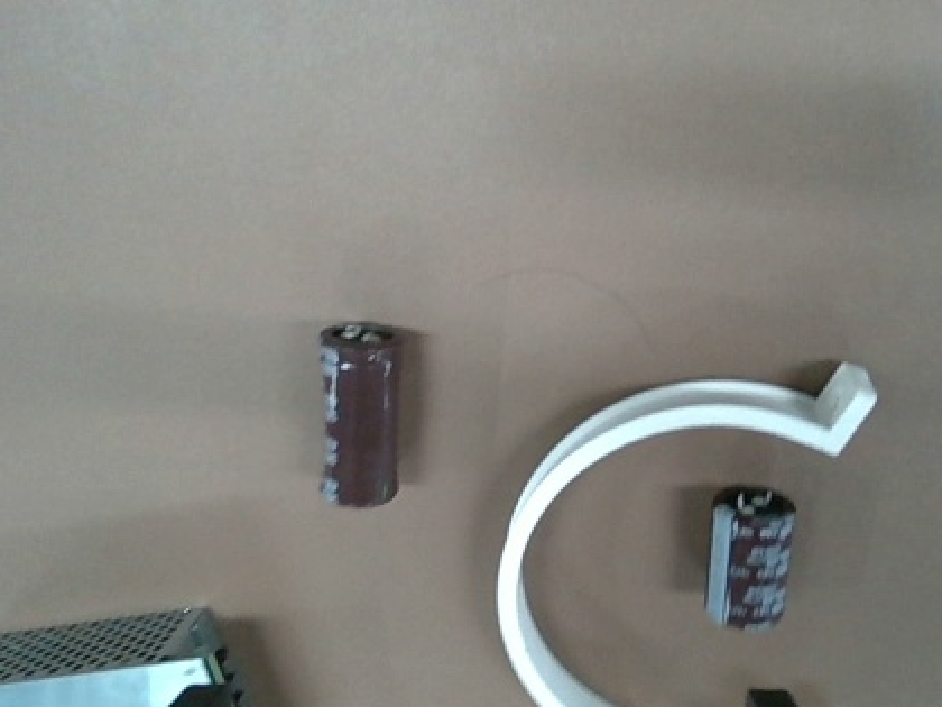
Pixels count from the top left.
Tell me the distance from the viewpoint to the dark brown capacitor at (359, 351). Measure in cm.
about 29.7 centimeters
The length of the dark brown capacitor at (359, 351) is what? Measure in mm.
about 65 millimeters
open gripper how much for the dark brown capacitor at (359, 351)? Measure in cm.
about 2.5 centimeters
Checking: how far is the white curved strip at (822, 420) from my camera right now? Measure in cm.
about 30.1 centimeters
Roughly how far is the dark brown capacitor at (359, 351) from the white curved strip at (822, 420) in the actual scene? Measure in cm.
about 16.1 centimeters
